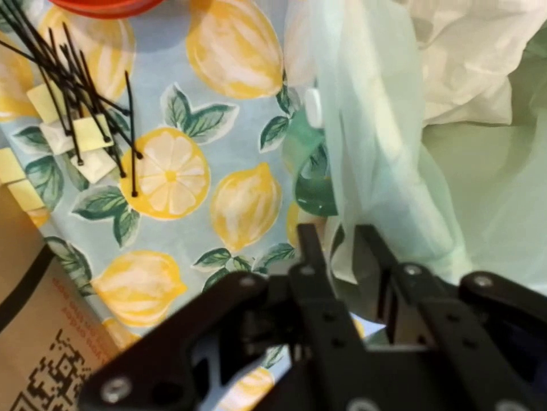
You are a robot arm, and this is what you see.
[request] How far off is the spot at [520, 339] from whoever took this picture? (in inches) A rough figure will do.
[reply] Roughly 4 in from the viewpoint.
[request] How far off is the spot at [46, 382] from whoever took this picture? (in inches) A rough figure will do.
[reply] Roughly 11 in from the viewpoint.
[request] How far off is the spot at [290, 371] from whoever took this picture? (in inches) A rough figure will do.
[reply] Roughly 4 in from the viewpoint.
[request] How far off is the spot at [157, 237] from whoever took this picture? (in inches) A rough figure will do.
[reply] Roughly 14 in from the viewpoint.
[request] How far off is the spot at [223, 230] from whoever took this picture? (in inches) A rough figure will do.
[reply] Roughly 14 in from the viewpoint.
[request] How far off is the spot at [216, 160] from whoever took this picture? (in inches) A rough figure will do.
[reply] Roughly 13 in from the viewpoint.
